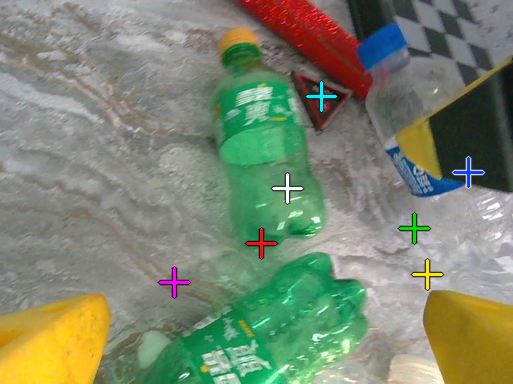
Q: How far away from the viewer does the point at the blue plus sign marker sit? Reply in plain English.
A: Roughly 0.165 m from the viewpoint.
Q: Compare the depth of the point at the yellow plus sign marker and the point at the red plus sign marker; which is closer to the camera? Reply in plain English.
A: The point at the red plus sign marker is nearer.
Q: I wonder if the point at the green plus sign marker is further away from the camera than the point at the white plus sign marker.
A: yes
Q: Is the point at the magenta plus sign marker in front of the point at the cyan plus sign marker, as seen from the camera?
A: yes
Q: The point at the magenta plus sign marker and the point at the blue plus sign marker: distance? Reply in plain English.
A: I'd say 0.181 m.
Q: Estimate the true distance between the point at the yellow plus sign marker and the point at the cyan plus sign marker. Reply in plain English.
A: The distance is about 0.191 m.
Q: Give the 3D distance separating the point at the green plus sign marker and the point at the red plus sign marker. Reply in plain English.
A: Close to 0.173 m.
